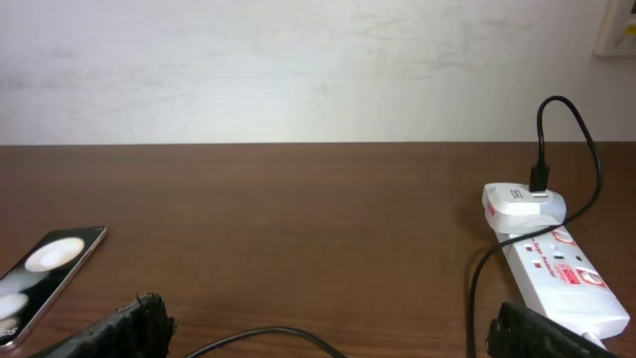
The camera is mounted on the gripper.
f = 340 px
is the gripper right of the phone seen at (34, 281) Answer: Yes.
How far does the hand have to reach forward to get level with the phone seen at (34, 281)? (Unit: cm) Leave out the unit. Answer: 20.3
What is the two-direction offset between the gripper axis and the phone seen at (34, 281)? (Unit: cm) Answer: left 30.9; down 15.9
